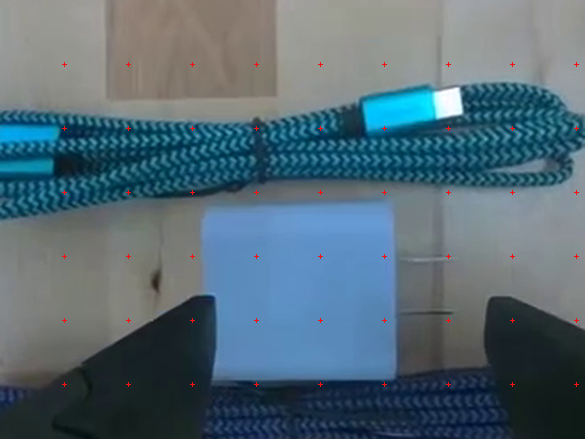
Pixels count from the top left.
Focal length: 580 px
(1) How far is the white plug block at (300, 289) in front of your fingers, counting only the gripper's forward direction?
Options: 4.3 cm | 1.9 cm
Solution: 1.9 cm
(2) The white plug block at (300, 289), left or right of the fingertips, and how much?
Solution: 1.0 cm to the left.
